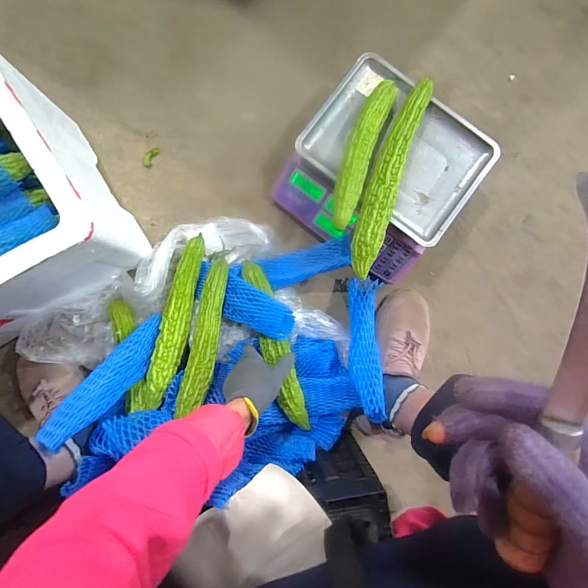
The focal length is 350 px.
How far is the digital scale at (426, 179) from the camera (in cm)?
59.6
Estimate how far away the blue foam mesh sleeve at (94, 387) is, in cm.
53.9
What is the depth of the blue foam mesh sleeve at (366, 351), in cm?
57.0
